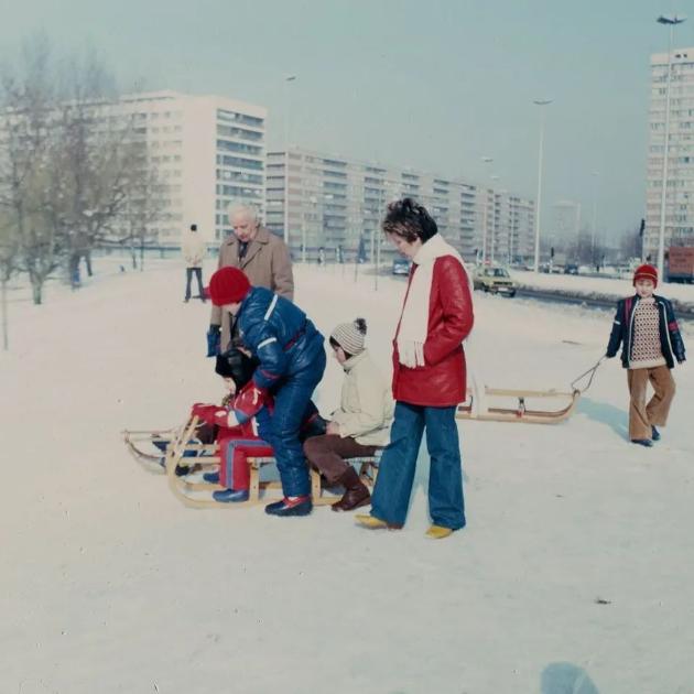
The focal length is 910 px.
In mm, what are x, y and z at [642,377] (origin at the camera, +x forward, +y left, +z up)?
(7883, -2557, -262)

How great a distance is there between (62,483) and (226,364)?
152 centimetres

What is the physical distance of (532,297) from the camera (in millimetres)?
35719

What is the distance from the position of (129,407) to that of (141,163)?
3271 centimetres

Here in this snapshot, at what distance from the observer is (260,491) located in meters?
6.09

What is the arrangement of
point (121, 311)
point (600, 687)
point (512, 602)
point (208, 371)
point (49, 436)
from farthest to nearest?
point (121, 311), point (208, 371), point (49, 436), point (512, 602), point (600, 687)

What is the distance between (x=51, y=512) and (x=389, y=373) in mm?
6818

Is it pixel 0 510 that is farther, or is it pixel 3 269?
pixel 3 269

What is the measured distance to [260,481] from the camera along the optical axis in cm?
596

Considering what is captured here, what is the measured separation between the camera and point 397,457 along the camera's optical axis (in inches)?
204

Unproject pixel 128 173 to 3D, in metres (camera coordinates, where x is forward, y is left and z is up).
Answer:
(38.81, 9.31, 7.39)

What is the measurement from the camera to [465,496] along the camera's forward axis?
613 centimetres

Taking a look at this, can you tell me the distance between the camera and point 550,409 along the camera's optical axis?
10031 mm

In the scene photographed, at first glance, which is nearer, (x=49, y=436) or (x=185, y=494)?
(x=185, y=494)

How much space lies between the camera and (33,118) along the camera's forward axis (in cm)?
3128

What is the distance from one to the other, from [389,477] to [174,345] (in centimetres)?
916

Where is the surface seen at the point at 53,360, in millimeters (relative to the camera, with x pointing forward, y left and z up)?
(12484, 4020, -189)

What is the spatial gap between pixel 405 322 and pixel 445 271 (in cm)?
35

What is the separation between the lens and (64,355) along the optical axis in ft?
42.7

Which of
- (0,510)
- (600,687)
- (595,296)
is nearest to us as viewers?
(600,687)

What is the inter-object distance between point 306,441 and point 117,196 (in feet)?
125

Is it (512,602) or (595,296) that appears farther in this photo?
(595,296)

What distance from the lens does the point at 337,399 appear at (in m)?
10.1
